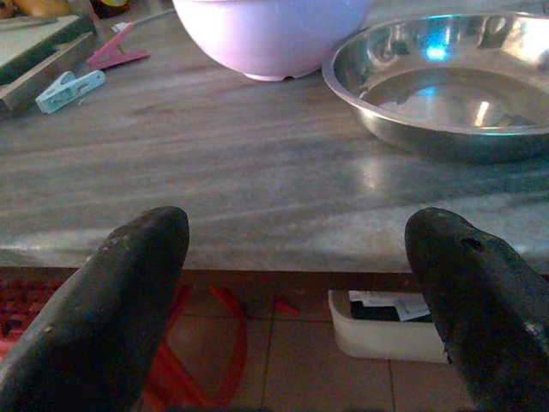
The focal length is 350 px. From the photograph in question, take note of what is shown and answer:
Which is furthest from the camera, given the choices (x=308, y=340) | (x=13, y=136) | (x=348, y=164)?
(x=308, y=340)

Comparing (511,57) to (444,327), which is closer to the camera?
(444,327)

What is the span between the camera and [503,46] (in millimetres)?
206

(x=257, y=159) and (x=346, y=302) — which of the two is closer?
(x=257, y=159)

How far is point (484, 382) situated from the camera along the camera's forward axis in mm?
66

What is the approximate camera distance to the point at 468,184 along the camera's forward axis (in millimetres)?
154

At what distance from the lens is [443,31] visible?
0.724ft

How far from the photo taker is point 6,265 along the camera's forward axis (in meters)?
0.176

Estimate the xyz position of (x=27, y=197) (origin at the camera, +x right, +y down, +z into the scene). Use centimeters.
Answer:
(-13.9, -0.4, 19.1)

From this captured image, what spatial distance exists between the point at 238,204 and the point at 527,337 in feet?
0.414

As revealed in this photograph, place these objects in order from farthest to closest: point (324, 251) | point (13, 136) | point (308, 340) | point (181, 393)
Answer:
1. point (308, 340)
2. point (181, 393)
3. point (13, 136)
4. point (324, 251)

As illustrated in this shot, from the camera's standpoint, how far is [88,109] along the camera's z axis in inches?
10.28

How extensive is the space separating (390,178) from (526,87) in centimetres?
10.5

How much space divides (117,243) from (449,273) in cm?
7.2

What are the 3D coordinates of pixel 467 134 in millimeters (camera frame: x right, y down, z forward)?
(77, -29, 141)

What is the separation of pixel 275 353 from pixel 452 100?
73.3 cm

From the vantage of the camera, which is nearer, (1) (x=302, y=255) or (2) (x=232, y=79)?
(1) (x=302, y=255)

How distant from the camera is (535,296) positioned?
0.060 metres

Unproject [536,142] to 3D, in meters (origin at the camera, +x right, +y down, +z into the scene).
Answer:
(0.105, -0.026, 0.141)

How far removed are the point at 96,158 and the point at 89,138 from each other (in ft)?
0.092

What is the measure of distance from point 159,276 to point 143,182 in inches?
4.75

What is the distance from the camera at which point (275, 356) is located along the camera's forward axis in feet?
2.621

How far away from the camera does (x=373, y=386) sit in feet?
2.389
